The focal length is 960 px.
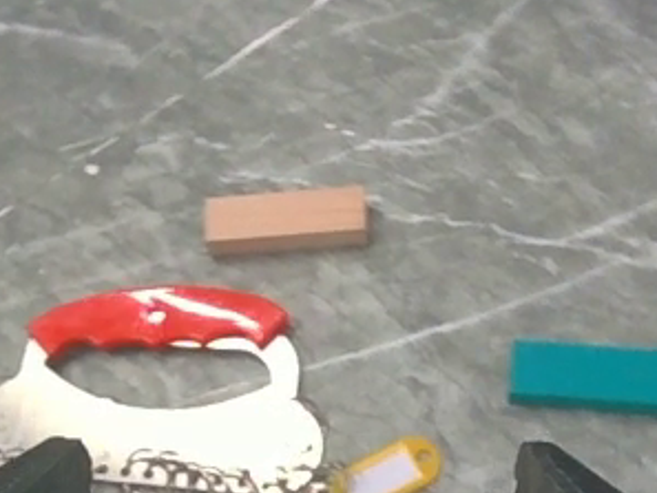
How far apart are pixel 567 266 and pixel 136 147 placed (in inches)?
8.79

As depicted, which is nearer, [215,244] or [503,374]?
[503,374]

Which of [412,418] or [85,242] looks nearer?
[412,418]

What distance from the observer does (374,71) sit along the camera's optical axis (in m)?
0.51

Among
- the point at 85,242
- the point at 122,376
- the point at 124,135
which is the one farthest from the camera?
the point at 124,135

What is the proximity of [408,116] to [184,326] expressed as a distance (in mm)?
158

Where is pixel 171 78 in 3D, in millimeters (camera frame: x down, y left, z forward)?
(-88, 83, 519)

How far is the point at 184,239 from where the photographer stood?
1.528 feet

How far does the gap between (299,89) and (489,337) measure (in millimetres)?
170

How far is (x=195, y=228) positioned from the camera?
18.43 inches

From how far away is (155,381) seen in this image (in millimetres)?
428

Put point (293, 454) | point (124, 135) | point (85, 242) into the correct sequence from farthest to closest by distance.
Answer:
point (124, 135) → point (85, 242) → point (293, 454)

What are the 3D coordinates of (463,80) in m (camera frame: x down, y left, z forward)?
(-0.084, -0.069, 0.501)

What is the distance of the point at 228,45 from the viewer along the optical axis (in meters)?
0.53

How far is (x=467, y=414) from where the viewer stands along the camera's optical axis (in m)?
0.41

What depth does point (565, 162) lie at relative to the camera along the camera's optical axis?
0.47 meters

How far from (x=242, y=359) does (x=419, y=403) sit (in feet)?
0.27

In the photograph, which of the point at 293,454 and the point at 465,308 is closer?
the point at 293,454

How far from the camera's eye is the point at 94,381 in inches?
16.95

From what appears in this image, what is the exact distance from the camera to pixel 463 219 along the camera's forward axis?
45.7cm

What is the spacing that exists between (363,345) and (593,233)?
120 millimetres

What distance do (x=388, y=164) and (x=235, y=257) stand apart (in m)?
0.09

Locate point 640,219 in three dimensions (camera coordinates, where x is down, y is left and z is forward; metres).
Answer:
(-0.012, -0.145, 0.448)
